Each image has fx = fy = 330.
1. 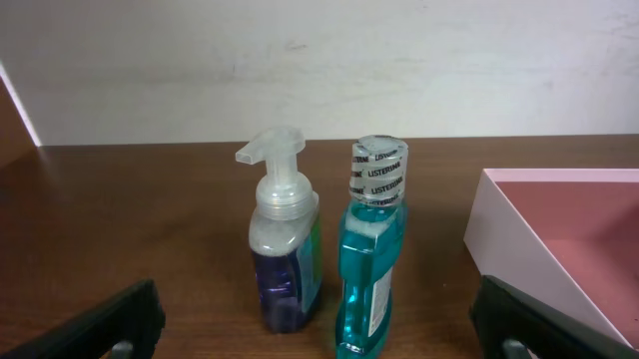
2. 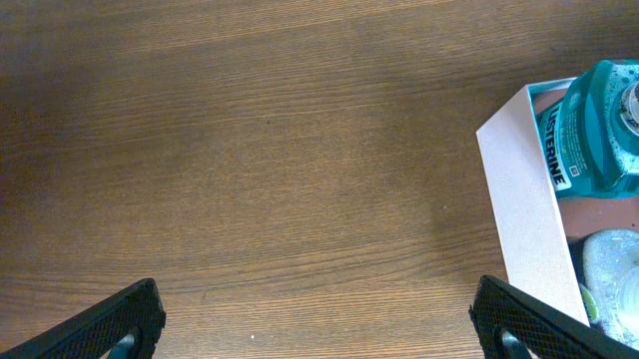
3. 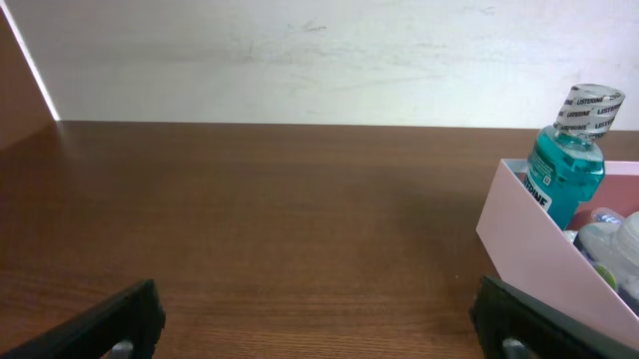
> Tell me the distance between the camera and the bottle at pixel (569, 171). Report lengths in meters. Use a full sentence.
From the lens, the bottle at pixel (569, 171) is about 0.24 m away.
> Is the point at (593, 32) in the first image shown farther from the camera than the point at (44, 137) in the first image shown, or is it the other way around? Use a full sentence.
Seen from the camera, of the point at (593, 32) in the first image shown and the point at (44, 137) in the first image shown the further one is the point at (44, 137) in the first image shown.
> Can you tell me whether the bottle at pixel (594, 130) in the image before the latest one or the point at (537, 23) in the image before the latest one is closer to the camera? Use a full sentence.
Of the bottle at pixel (594, 130) in the image before the latest one and the point at (537, 23) in the image before the latest one, the camera is closer to the bottle at pixel (594, 130) in the image before the latest one.
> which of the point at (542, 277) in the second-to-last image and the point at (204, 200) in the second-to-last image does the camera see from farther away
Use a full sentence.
Of the point at (542, 277) in the second-to-last image and the point at (204, 200) in the second-to-last image, the one farther from the camera is the point at (204, 200) in the second-to-last image.
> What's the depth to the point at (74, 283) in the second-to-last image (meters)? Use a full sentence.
From where the picture was taken, the point at (74, 283) in the second-to-last image is about 0.32 m away.
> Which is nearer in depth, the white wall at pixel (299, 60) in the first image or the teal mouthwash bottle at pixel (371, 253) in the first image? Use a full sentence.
Of the two, the white wall at pixel (299, 60) in the first image and the teal mouthwash bottle at pixel (371, 253) in the first image, the one nearest the camera is the teal mouthwash bottle.
